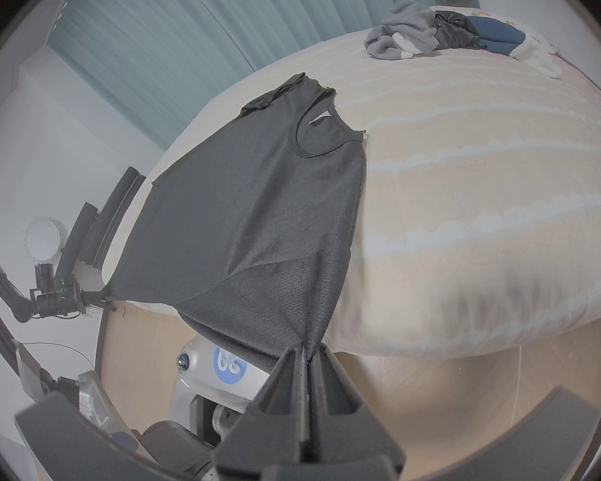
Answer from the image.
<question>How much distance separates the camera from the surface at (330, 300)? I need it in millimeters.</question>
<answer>105mm</answer>
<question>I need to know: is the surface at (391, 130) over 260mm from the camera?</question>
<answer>No</answer>
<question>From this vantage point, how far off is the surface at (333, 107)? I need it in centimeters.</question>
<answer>23.4cm</answer>
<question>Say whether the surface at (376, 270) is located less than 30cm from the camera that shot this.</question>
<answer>Yes</answer>
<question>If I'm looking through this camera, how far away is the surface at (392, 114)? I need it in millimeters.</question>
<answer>183mm</answer>
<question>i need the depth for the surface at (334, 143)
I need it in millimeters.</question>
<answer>182mm</answer>
